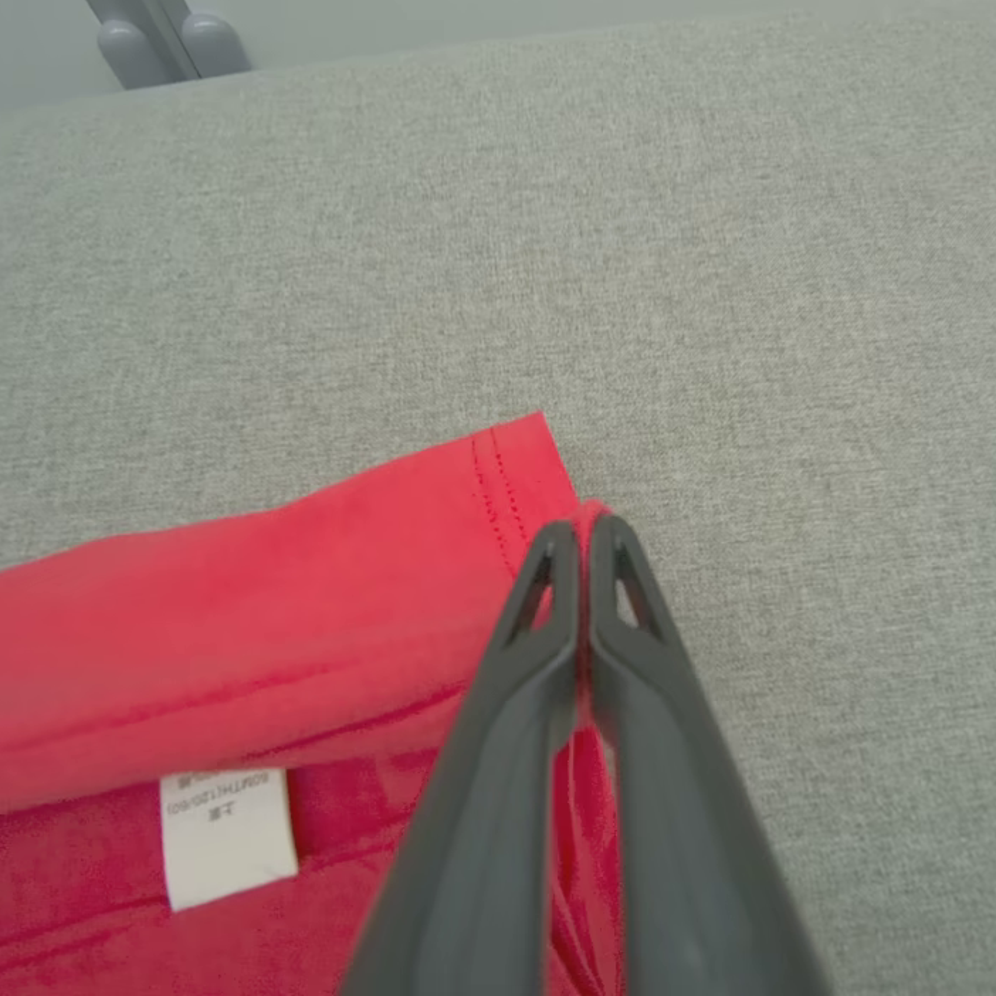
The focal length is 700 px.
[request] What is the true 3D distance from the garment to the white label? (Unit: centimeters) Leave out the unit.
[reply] 5.6
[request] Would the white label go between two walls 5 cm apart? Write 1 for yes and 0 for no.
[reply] 1
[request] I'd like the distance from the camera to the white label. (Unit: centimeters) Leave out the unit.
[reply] 14.7
